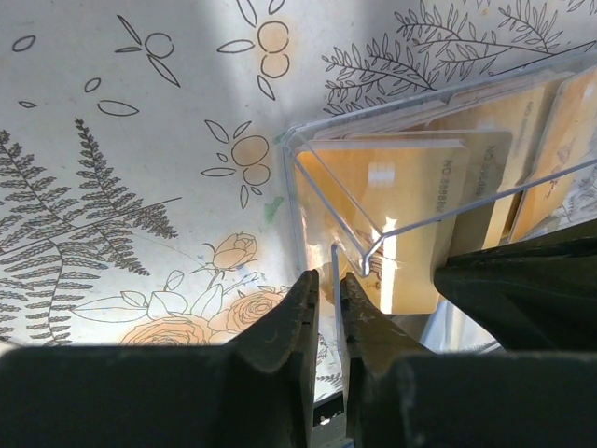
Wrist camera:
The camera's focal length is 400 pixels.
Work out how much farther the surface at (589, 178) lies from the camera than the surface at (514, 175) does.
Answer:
Depth difference is 6.7 centimetres.
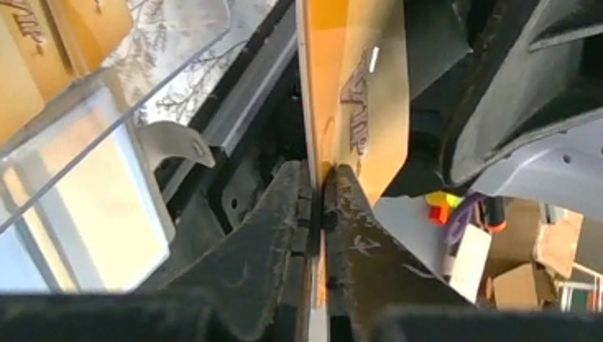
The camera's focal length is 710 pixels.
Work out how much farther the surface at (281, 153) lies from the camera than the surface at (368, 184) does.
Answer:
Depth difference is 30.7 centimetres.
